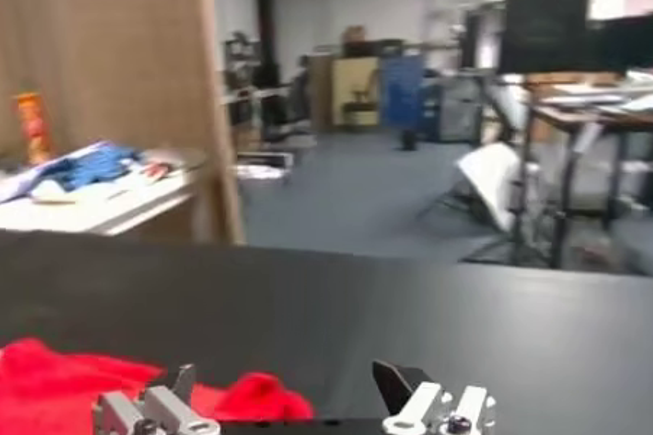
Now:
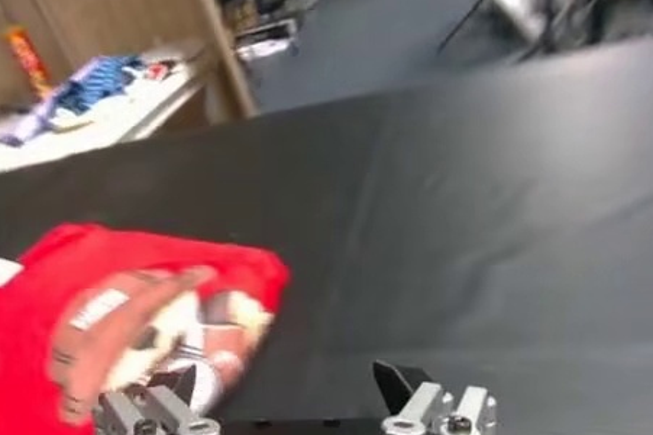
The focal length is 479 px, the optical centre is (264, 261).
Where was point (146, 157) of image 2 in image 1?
[119, 256]
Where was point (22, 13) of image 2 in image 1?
[42, 82]
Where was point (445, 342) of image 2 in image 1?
out of view
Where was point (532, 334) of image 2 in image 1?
out of view
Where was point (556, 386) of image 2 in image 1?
out of view
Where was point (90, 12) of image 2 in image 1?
[107, 99]
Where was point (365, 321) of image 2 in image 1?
out of view
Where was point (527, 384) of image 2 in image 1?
out of view
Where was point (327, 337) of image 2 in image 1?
out of view
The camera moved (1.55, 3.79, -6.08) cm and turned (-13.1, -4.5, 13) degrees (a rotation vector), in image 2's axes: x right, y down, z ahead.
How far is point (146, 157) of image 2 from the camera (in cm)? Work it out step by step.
Same point in image 1: (119, 256)
Lens distortion: small
With the camera's turn undone = (119, 256) rotated by (13.1, 4.5, -13) degrees = (147, 176)
Shift in y = 176 - 157 = 19 px
Pixels from centre = 176 - 261 = -85 px
Depth = (focal length · move down - pixels from centre · move ahead) / shift = (479 · 3.79 - (-85) · (-6.08)) / 19 = (1815.41 - 516.8) / 19 = 1298.61 / 19 = 68.3 cm
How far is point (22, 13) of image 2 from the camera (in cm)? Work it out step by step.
Same point in image 1: (42, 82)
Lens distortion: small
With the camera's turn undone = (42, 82) rotated by (13.1, 4.5, -13) degrees = (16, 11)
Shift in x = 16 - 22 = -6 px, too small to triangulate
Depth ≈ 147.1 cm
